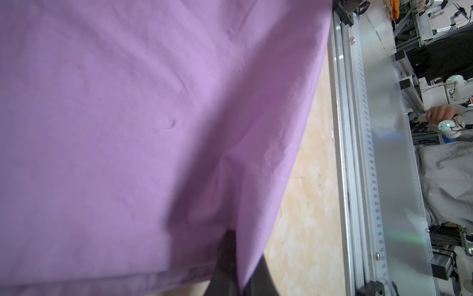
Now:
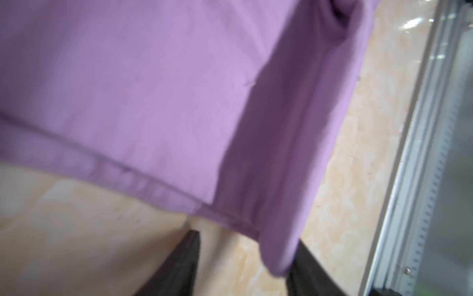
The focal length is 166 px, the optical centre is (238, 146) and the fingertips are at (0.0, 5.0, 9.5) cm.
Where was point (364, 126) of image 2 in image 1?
[302, 146]
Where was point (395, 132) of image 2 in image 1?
[328, 139]
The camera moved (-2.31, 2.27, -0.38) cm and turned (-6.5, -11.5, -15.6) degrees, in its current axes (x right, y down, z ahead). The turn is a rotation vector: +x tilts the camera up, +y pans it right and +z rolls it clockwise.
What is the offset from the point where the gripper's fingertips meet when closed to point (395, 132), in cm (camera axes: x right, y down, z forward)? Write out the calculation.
Same point in image 1: (328, 139)
Lens distortion: small
Without the rotation = (328, 139) rotated by (6.5, 11.5, 15.6) degrees = (378, 151)
Shift in y = 151 - 132 = 19 px
Pixels from centre = 151 - 146 = 5 px
Depth = (focal length × move down - pixels from centre × move ahead) / shift = (166 × 2.27 - 5 × (-0.38)) / 19 = (376.82 - (-1.9)) / 19 = 378.72 / 19 = 19.9 cm
Right of the camera ≈ 18.8 cm
Down from the camera ≈ -1.5 cm
From the fingertips = (right, down, depth) - fingertips = (18.8, -1.5, 19.9) - (0.0, 5.0, 9.5) = (18.8, -6.5, 10.4) cm
Between the fingers? no
